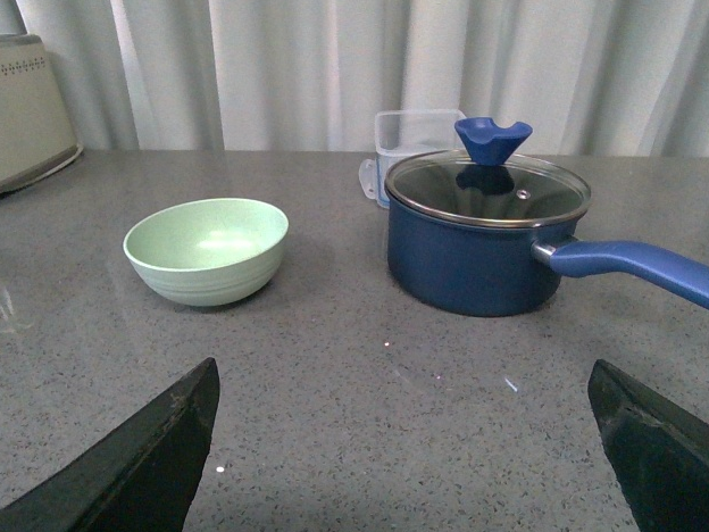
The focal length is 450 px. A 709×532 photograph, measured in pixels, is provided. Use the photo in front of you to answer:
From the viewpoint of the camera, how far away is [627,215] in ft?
1.80

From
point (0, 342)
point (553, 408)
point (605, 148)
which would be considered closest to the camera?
point (553, 408)

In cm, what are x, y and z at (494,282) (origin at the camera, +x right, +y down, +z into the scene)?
(10.6, 1.3, 34.2)

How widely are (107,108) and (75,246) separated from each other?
394mm

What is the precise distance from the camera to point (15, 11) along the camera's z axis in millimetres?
676

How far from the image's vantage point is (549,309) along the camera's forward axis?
0.37 meters

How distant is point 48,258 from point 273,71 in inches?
17.38

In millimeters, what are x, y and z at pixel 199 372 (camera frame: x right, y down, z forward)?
(-32, 22, 92)

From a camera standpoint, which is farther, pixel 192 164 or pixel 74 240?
pixel 192 164

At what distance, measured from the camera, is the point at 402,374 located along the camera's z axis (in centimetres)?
30.9

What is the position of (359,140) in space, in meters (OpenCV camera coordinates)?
(0.009, -0.210, 0.758)

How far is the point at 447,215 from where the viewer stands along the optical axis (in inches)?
12.81

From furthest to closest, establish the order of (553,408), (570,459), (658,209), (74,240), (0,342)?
(658,209), (74,240), (0,342), (553,408), (570,459)

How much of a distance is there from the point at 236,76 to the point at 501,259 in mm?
563

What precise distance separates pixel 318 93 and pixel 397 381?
567 millimetres

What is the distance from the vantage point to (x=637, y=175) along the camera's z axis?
26.24 inches

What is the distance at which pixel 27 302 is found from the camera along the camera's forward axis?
387mm

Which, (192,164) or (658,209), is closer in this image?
(658,209)

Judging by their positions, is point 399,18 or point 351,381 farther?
point 399,18

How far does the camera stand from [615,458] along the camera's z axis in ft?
0.29

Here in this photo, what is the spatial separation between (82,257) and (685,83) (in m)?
0.89

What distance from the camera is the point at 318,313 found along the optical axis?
370 mm

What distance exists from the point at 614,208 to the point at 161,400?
2.007ft
